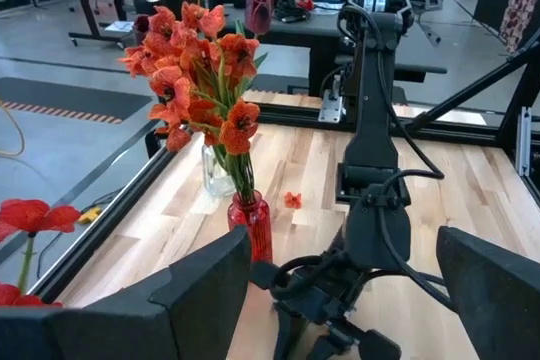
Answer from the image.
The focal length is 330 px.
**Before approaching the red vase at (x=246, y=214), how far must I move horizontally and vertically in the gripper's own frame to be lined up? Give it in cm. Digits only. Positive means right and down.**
-9.4, 11.1

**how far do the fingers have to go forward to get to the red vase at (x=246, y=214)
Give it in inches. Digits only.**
9.9

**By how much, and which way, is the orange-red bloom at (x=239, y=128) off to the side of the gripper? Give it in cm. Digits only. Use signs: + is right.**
-5.9

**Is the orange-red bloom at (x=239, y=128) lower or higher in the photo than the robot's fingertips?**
higher

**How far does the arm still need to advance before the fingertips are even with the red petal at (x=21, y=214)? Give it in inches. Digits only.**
1.4

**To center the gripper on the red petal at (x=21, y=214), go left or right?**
left

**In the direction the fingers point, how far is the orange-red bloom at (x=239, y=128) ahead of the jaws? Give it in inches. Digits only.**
4.2

